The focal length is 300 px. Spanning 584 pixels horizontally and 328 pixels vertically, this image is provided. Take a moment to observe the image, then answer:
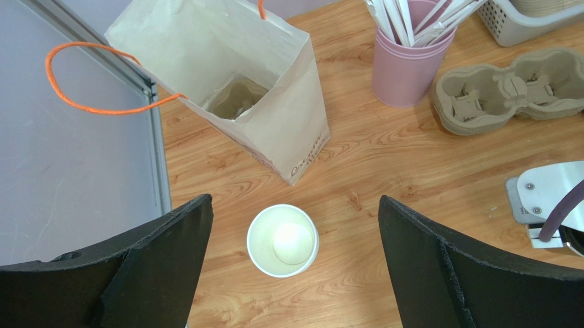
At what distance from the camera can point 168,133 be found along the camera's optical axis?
1.982 ft

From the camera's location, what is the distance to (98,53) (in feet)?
1.84

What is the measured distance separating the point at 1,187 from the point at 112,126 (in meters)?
0.23

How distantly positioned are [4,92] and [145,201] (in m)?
0.27

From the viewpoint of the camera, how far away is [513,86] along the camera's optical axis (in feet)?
1.44

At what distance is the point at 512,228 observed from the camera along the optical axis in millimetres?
441

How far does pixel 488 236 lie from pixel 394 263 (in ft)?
1.35

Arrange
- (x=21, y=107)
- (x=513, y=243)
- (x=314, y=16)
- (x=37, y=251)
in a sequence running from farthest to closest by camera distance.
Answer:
1. (x=314, y=16)
2. (x=513, y=243)
3. (x=21, y=107)
4. (x=37, y=251)

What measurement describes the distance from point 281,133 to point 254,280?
0.27 metres

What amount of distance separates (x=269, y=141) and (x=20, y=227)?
30.7cm

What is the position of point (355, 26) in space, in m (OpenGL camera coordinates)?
(0.120, 0.286, -0.599)

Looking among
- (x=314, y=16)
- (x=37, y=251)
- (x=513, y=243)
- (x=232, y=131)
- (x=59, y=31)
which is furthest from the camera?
(x=314, y=16)

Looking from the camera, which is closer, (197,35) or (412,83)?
(197,35)

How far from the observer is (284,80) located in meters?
0.29

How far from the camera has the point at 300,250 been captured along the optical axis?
1.454 feet

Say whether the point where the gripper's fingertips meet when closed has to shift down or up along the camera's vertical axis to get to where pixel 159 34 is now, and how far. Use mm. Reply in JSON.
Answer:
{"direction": "up", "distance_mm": 190}

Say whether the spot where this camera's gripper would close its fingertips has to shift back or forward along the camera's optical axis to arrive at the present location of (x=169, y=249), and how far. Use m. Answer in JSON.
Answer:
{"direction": "back", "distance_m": 0.051}

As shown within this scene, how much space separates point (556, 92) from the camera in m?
0.46

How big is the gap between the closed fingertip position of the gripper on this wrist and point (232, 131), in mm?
191

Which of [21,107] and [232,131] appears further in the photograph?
[21,107]

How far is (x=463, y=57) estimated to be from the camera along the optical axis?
537 mm

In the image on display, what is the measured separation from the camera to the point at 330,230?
48.9cm

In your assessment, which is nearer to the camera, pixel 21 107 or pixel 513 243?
pixel 21 107

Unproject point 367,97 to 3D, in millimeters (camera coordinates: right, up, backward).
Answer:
(132, 129, -548)

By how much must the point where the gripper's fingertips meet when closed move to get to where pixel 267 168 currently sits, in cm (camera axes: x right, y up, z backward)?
(-5.1, 1.6, -39.2)

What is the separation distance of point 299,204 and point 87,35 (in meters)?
0.49

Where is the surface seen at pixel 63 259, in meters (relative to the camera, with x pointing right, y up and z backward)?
(-0.058, -0.023, -0.073)
